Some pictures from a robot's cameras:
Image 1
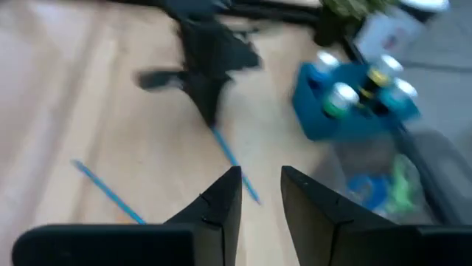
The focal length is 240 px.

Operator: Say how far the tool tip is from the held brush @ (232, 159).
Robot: Approximately 241 mm.
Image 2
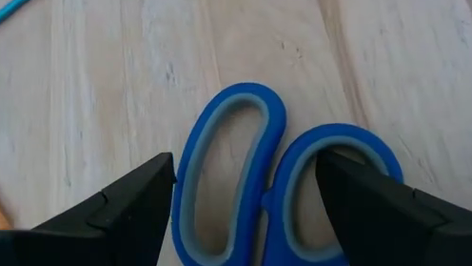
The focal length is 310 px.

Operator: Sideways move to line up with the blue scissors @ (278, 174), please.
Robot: Something like 11 mm right.
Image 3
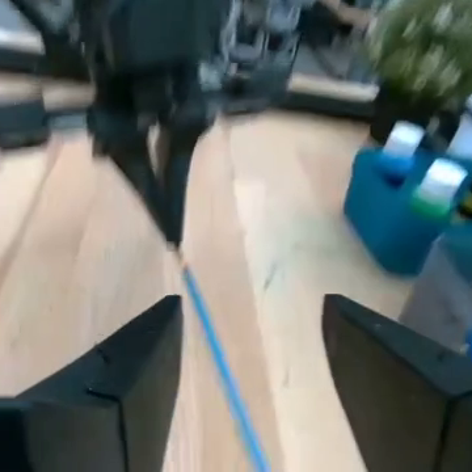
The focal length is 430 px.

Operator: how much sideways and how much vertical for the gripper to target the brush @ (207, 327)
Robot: Adjust 13 mm left and 111 mm down.
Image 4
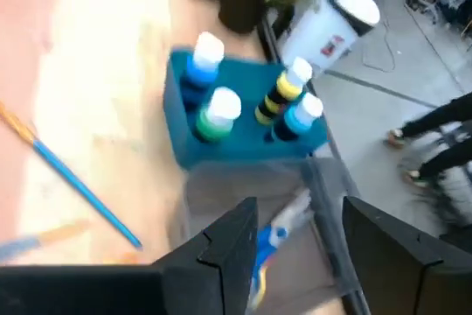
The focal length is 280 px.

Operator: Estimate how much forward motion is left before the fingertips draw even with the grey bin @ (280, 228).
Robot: 181 mm ahead.
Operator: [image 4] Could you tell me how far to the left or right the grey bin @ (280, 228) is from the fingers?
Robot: Maybe 2 mm left.
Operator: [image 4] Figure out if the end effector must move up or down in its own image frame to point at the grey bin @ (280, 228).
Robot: It's down.
